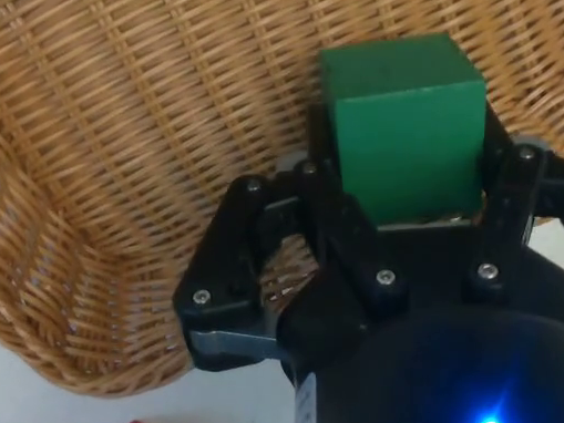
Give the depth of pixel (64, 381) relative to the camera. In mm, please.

280

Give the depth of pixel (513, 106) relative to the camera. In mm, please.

296

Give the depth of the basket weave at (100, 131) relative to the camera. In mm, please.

281

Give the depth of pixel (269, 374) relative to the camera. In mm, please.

367

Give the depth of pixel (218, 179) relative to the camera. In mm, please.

296

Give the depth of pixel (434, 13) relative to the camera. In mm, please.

274

